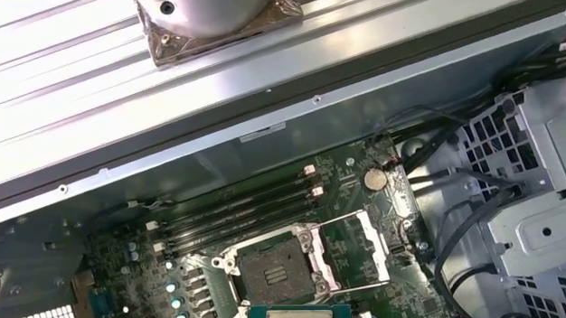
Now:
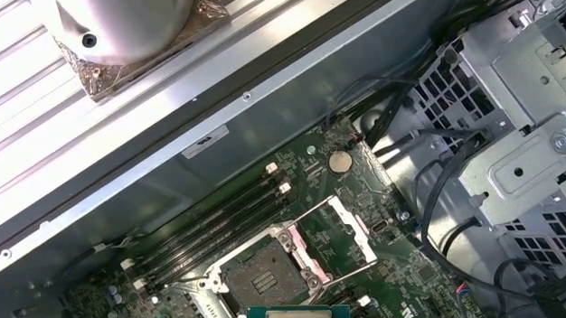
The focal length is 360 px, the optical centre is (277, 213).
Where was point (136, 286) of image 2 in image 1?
[155, 249]
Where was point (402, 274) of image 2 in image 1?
[407, 300]
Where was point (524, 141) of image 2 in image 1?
[560, 204]
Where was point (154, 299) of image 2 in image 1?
[168, 264]
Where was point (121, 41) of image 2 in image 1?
[195, 15]
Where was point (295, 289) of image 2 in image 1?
[302, 289]
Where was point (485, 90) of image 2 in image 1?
[534, 147]
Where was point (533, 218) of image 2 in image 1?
[548, 279]
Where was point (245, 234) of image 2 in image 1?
[268, 225]
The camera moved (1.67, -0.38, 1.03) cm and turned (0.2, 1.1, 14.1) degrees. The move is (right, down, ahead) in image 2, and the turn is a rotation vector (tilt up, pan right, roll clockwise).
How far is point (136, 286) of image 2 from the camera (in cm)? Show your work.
In image 1: (155, 249)
Lens distortion: small
With the camera's turn undone = (155, 249) rotated by (-0.2, -1.1, -14.1) degrees = (160, 280)
Parallax in x = 160 - 136 = 24 px
Pixels from centre = 160 - 277 = -117 px
Depth = (focal length * move right - pixels from centre * move ahead) / parallax = (360 * 1.67 - (-117) * 1.03) / 24 = (601.2 - (-120.51)) / 24 = 721.71 / 24 = 30.1 cm
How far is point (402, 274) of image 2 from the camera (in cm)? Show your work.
In image 1: (407, 300)
Lens distortion: small
With the camera's turn undone = (407, 300) rotated by (-0.2, -1.1, -14.1) degrees = (417, 267)
Parallax in x = 417 - 402 = 15 px
Pixels from centre = 417 - 277 = 140 px
Depth = (focal length * move right - pixels from centre * move ahead) / parallax = (360 * 1.67 - 140 * 1.03) / 15 = (601.2 - 144.2) / 15 = 457 / 15 = 30.5 cm
